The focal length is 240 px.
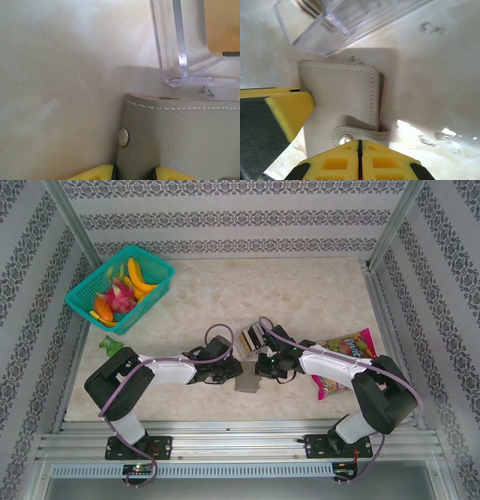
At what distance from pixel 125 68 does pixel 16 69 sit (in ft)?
0.120

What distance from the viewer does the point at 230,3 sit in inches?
3.52

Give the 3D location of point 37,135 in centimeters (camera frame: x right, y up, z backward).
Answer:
(-2.6, -1.4, -7.6)

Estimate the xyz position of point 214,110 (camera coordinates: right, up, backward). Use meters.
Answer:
(0.038, -0.008, -0.093)

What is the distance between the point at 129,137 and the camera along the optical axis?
0.271 feet

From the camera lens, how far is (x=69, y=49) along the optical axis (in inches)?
2.97

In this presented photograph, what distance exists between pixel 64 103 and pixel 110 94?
0.67 inches

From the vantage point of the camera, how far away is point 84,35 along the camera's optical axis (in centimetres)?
7.7

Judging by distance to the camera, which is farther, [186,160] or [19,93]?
[186,160]

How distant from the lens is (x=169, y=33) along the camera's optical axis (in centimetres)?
9.5

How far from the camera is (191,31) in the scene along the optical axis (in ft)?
0.332

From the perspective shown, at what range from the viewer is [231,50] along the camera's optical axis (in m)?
0.096

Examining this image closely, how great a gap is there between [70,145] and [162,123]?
0.032m

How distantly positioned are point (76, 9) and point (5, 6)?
0.76 inches

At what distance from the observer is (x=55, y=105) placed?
0.077 m

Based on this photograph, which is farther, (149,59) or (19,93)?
(149,59)

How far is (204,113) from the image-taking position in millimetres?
91

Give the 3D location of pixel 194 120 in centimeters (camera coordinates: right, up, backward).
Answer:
(2.8, -1.1, -8.8)
